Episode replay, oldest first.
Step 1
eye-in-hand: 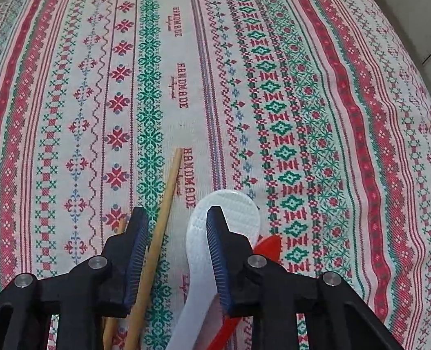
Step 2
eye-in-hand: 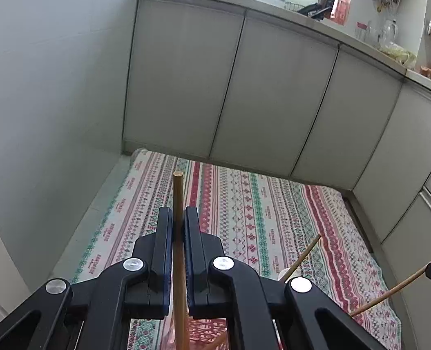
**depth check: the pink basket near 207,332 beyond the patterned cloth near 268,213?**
No

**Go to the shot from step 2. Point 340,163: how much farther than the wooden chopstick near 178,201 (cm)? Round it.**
103 centimeters

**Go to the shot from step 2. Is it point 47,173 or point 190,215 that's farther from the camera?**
Point 47,173

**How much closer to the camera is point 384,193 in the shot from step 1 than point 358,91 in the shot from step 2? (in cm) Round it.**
77 centimeters

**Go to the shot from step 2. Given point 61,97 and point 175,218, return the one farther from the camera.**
Point 61,97

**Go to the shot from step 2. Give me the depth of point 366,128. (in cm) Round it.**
104 centimeters

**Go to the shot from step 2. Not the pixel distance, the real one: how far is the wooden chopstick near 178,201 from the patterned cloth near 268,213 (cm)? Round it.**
47 centimeters

